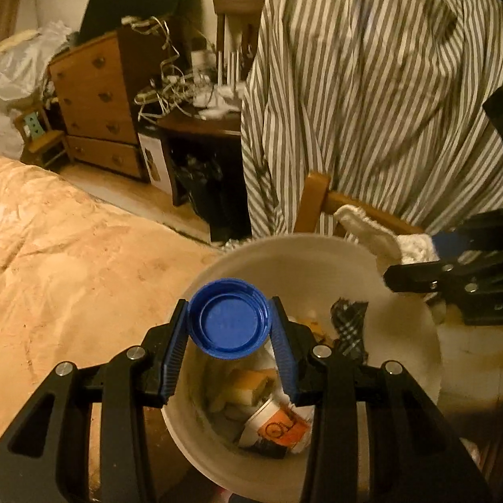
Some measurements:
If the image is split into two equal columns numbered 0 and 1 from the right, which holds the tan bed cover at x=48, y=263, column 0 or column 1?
Column 1.
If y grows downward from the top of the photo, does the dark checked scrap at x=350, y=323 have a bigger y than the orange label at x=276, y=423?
No.
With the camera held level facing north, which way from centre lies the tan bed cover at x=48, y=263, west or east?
West.
